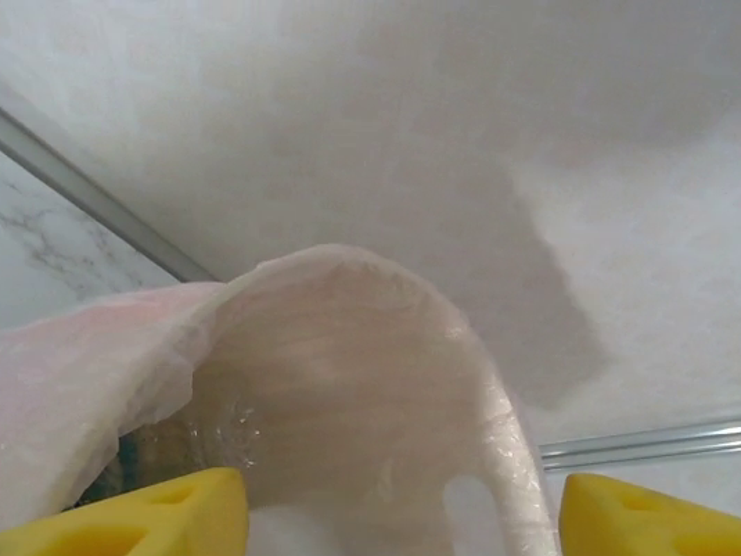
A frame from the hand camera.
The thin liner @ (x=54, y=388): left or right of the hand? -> left
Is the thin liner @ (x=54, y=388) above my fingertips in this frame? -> yes
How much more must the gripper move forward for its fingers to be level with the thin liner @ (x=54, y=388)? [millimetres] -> 11
